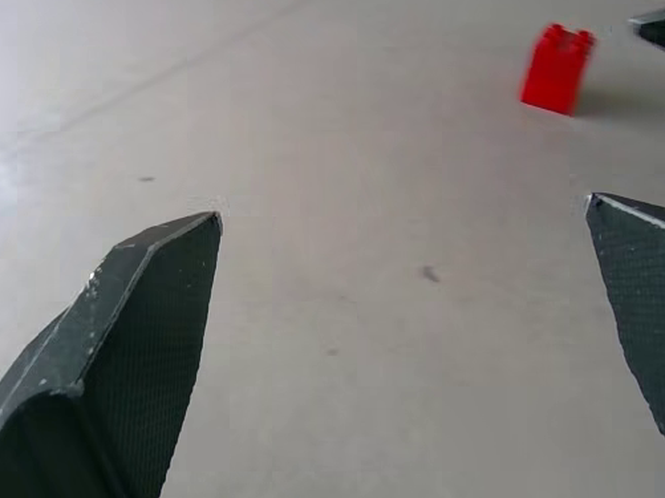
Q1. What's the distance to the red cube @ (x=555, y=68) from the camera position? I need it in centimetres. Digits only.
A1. 30.0

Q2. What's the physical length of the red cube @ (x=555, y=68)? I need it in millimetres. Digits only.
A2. 48

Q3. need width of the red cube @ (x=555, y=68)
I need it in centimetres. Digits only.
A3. 3.1

